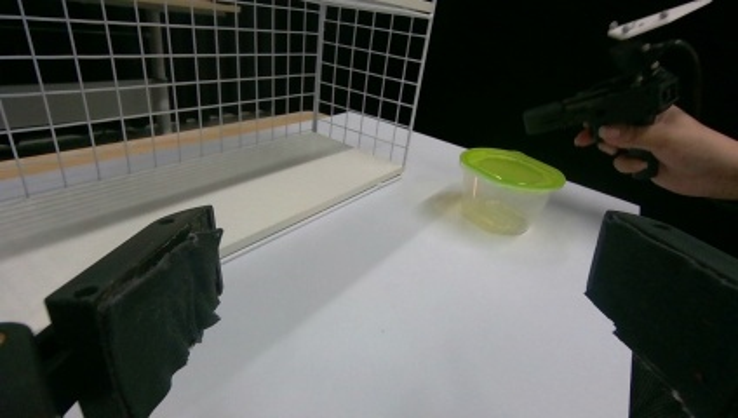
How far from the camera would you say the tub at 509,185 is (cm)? 34.5 centimetres
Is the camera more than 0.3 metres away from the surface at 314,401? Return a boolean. false
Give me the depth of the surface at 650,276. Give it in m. 0.073 metres
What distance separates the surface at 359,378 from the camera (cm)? 21.4 centimetres
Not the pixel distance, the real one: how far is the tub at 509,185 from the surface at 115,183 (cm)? 35.5 centimetres
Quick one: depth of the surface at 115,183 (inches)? 13.2 inches
